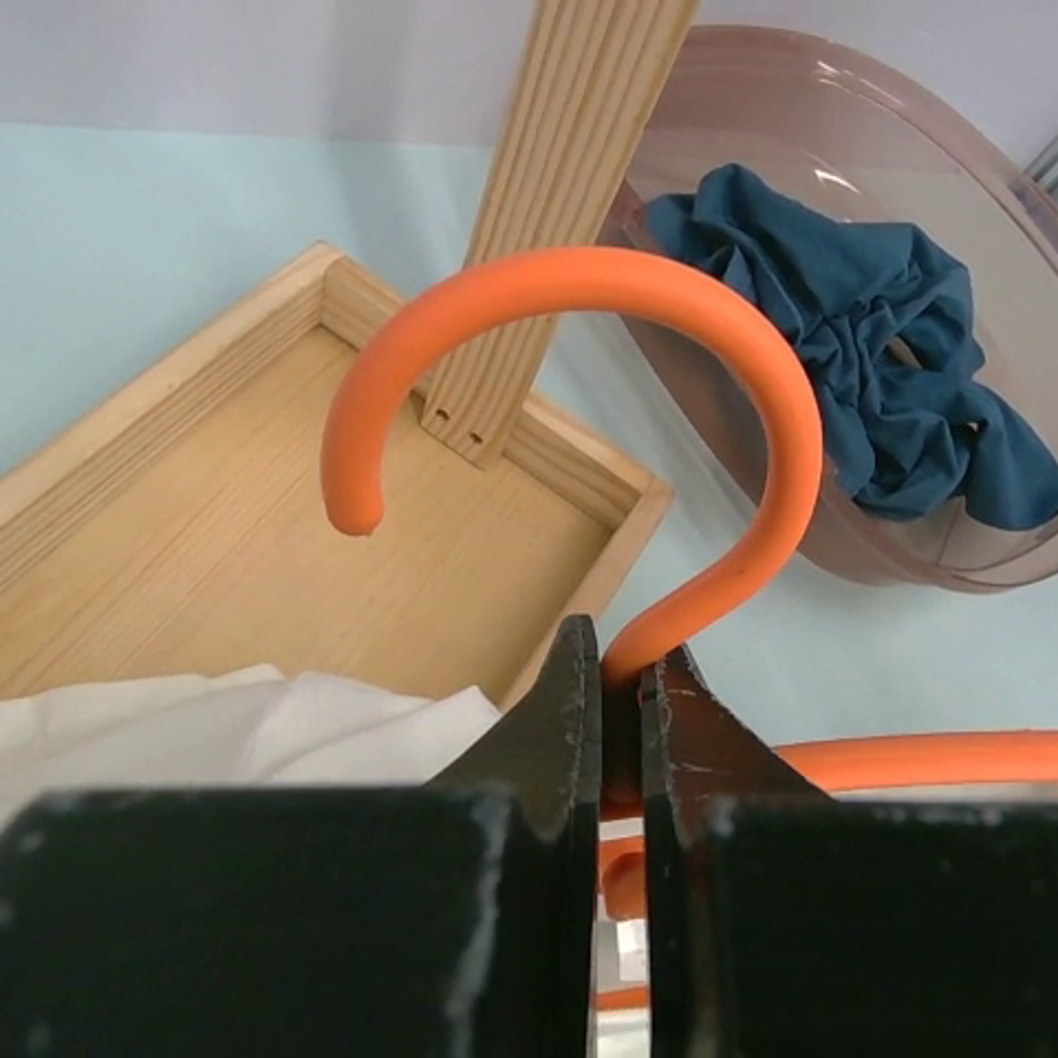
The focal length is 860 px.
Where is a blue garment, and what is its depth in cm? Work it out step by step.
Location: (915, 439)
Edges: (747, 171), (1019, 529)
Apparent span = √((1019 − 747)² + (529 − 171)²) = 450 px
Actual span ≈ 29.3 cm
Distance from the camera = focal length × actual span / apparent span = 860 × 29.3 / 450 = 56.0 cm
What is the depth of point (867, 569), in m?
0.484
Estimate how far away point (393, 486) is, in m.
0.466
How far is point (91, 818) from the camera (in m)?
0.034
